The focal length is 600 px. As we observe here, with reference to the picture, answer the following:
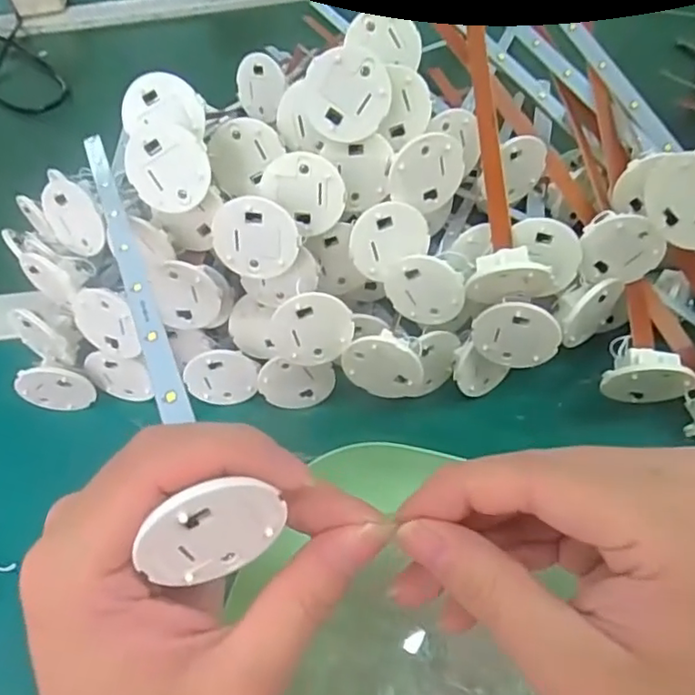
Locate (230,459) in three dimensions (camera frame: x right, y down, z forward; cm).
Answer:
(-2.9, 2.8, 15.0)

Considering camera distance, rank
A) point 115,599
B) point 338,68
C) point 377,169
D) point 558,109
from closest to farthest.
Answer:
1. point 115,599
2. point 338,68
3. point 377,169
4. point 558,109

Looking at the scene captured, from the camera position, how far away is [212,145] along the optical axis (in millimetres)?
300

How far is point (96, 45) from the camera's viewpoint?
71.0 centimetres

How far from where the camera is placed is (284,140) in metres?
0.302

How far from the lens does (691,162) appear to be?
0.756 feet

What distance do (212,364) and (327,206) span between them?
0.098 metres

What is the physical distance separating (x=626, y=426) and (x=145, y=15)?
63.8 centimetres

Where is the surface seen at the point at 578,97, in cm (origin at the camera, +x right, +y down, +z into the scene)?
(14.2, -15.4, 37.2)

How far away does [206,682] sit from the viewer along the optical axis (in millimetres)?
152

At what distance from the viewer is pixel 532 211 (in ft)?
1.139

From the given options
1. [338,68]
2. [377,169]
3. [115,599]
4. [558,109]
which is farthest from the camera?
[558,109]

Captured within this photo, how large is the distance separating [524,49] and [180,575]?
373 millimetres

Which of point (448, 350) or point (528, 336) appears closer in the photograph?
point (528, 336)

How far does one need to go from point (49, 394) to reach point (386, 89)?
23.4 cm

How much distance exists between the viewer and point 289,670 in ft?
0.536

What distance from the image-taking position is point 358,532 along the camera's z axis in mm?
167

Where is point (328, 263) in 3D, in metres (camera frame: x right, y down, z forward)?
(-0.010, -0.043, 0.307)

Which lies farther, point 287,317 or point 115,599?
point 287,317

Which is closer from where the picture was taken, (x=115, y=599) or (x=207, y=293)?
(x=115, y=599)

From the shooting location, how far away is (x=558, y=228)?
0.904ft

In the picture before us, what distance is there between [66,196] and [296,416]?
0.159m

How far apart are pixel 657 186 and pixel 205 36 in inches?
26.48
